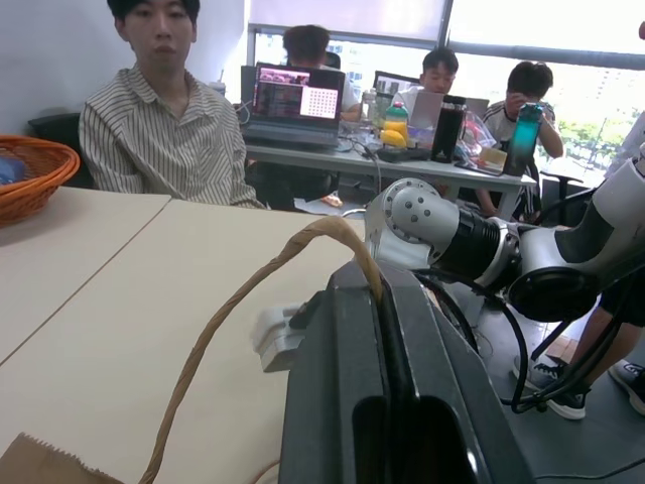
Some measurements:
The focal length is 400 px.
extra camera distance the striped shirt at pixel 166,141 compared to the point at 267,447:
61.5 cm
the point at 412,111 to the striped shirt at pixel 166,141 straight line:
91.8 cm
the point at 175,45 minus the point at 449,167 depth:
-42.0 cm
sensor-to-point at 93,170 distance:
86.6 cm
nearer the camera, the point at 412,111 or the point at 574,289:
The point at 574,289
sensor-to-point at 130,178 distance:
88.4 cm
